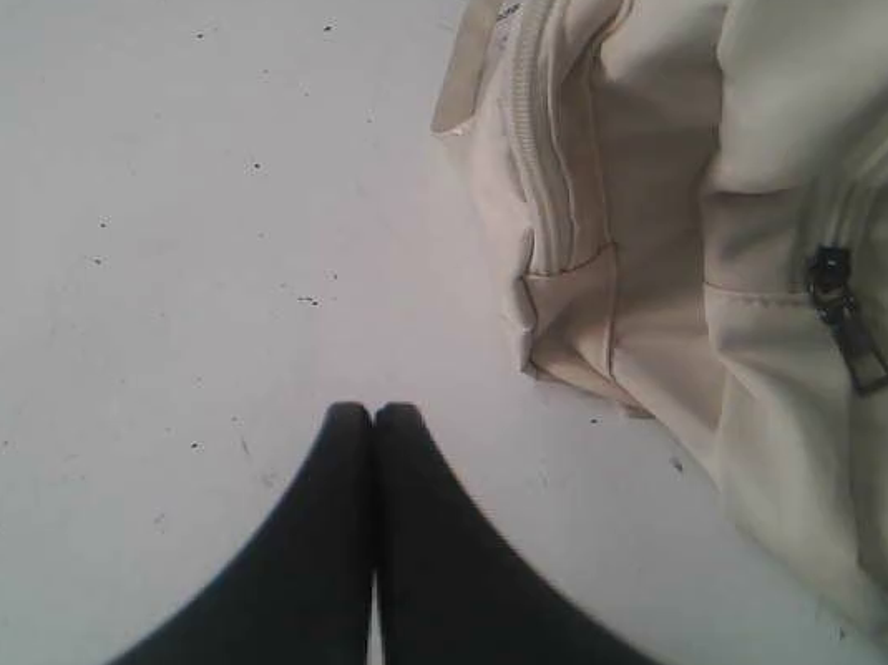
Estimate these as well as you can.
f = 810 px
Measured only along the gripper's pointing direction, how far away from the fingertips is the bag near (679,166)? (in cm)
10.6 cm more.
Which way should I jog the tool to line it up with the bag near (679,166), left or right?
My answer: right.
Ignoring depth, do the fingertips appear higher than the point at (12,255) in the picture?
No.
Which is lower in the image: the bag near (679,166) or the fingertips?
In the image, the fingertips appear lower than the bag near (679,166).
